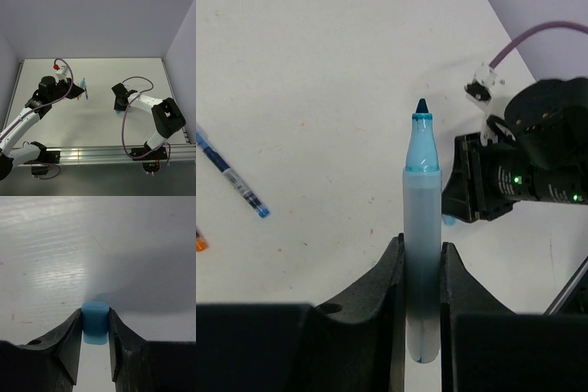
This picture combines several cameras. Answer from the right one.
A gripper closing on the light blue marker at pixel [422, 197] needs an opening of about 1.4 cm.
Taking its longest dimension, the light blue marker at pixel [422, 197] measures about 10.4 cm.
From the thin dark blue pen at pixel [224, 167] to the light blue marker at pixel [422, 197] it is 30.2 cm.
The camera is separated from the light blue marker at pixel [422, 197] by 11.8 cm.
